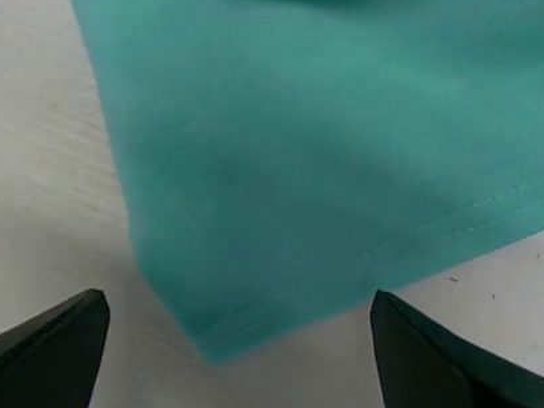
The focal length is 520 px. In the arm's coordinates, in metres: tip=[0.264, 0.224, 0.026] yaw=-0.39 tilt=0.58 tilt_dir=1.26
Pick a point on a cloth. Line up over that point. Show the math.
Cloth: at (354, 106)
Spot straight below the gripper: (242, 287)
Gap right in the picture ≈ 0.030 m
Gap up in the picture ≈ 0.055 m
Picture right, in the arm's axes = (cos(yaw), sin(yaw)) = (cos(-0.39), sin(-0.39)) = (0.925, -0.380)
Picture up, in the arm's axes = (-sin(yaw), cos(yaw)) = (0.380, 0.925)
Move = gap right × picture right + gap up × picture up = 0.030 × (0.925, -0.380) + 0.055 × (0.380, 0.925) = (0.049, 0.039) m
Goal = tip + move = (0.264, 0.224) + (0.049, 0.039) = (0.313, 0.263) m
Distance to move = √(0.049² + 0.039²) = 0.063 m
Lined up before the move (within 0.02 m)? 0.063 ≥ 0.02, so no
